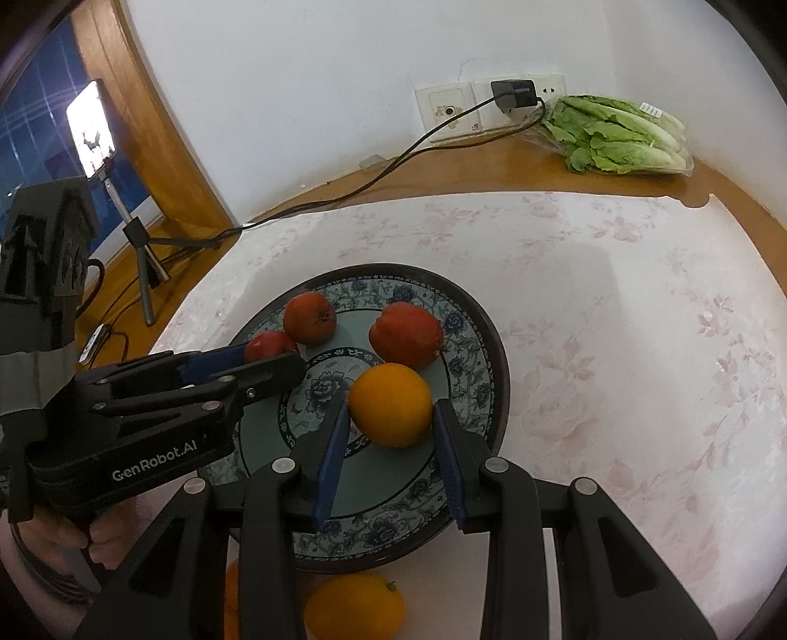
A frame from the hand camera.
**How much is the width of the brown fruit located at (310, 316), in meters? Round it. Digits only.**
0.03

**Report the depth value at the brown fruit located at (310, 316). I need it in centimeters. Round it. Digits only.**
16

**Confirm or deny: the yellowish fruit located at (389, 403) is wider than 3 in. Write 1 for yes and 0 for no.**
0

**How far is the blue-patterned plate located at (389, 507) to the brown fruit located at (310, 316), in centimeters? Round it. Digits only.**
11

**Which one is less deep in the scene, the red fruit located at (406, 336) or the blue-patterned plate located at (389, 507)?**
blue-patterned plate

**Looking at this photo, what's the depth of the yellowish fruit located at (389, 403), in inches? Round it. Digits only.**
4

